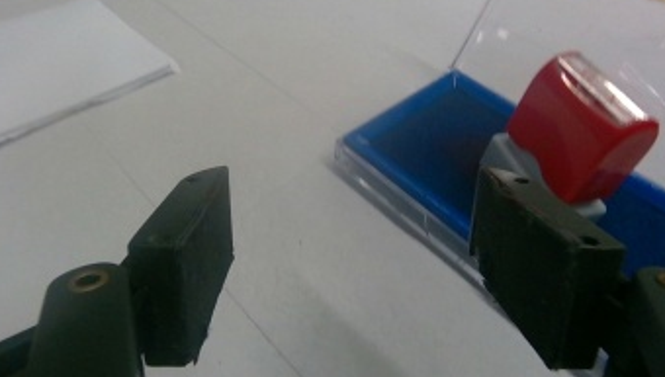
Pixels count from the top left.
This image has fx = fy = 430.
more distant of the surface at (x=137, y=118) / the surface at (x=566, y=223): the surface at (x=137, y=118)
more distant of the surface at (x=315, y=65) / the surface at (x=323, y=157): the surface at (x=315, y=65)
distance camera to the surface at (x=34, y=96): 206 millimeters
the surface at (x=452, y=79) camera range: 222 millimeters
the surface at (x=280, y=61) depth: 247 millimeters
